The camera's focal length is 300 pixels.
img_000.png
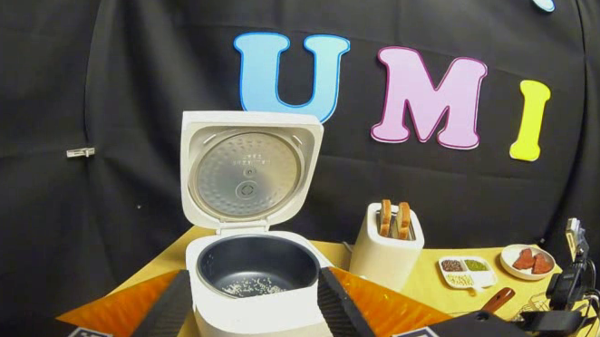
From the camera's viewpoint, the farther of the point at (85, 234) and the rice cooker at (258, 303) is the point at (85, 234).
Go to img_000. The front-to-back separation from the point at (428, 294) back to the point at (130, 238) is thirty-two centimetres.
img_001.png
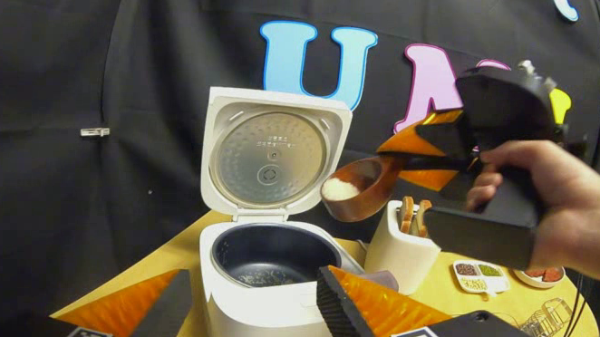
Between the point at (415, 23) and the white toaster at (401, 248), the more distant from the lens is the point at (415, 23).
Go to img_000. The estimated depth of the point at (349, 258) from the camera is seventy-six centimetres.
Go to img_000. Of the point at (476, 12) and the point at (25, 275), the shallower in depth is the point at (25, 275).
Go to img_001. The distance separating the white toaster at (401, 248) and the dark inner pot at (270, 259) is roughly twenty-five centimetres.
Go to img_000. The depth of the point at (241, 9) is seventy-three centimetres.
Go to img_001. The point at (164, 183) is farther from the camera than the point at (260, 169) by thirty-nine centimetres.
